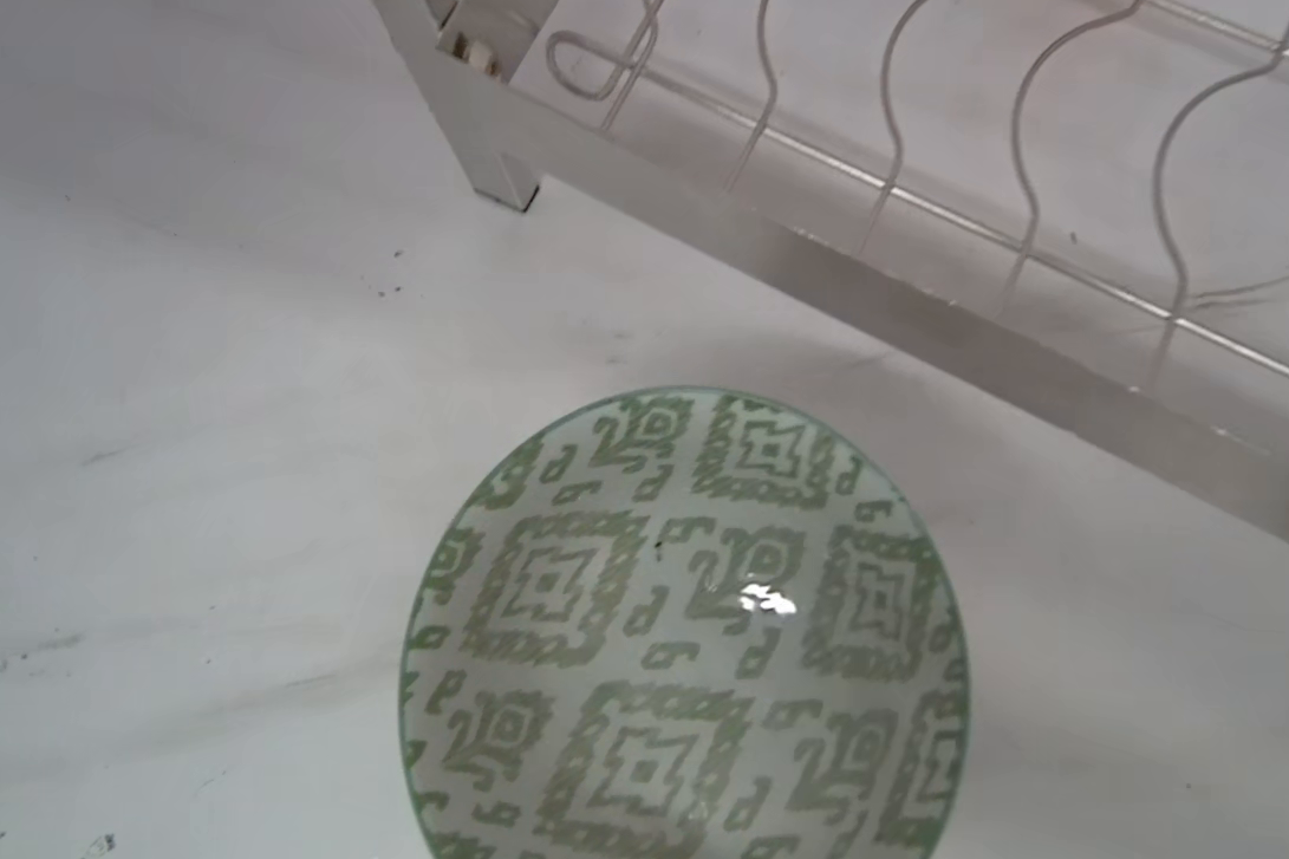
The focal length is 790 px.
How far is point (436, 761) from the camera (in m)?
0.171
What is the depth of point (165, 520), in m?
0.238
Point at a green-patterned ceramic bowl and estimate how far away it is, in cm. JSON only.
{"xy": [689, 653], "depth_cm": 21.9}
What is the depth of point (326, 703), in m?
0.223
